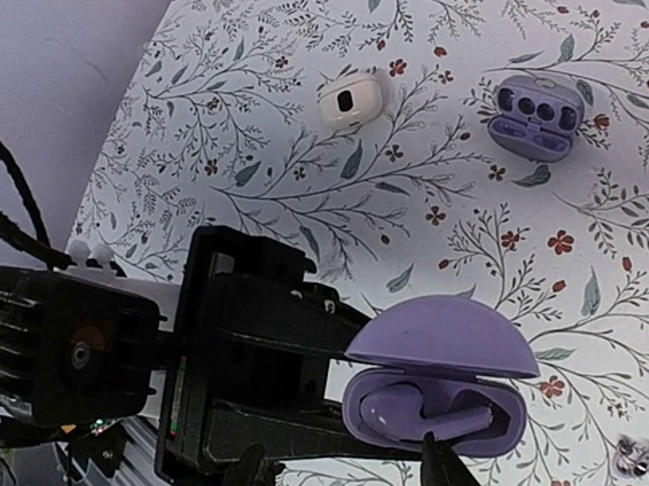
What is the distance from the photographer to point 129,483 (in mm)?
428

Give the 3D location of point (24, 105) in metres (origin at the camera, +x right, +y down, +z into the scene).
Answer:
(-0.415, -0.186, 0.516)

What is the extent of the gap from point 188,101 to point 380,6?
0.241 metres

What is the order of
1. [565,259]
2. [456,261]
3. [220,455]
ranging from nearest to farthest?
[220,455] < [565,259] < [456,261]

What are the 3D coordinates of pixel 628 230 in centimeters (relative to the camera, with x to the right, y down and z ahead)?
(20.0, -0.7, 25.5)

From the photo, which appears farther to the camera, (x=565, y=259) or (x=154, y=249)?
(x=154, y=249)

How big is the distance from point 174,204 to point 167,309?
0.323 meters

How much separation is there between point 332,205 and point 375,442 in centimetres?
27.3

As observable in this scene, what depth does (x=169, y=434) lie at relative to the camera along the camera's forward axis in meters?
0.150

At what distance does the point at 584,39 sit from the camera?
0.288 meters

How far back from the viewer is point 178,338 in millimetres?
156

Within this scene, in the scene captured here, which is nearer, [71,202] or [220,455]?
[220,455]

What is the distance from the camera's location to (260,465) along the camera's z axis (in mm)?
86

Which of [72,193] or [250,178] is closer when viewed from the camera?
[250,178]

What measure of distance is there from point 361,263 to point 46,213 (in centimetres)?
51.2

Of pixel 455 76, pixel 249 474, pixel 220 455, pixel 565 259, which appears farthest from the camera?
pixel 455 76

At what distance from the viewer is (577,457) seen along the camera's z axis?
24.3 cm

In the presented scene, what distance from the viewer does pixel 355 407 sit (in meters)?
0.111

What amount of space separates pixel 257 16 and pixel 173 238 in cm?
26.2

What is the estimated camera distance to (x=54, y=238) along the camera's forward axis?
24.23 inches

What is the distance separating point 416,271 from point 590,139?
159mm

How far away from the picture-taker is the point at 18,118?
514 millimetres

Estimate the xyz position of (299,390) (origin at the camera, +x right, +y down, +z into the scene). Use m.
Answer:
(-0.010, 0.056, 0.168)
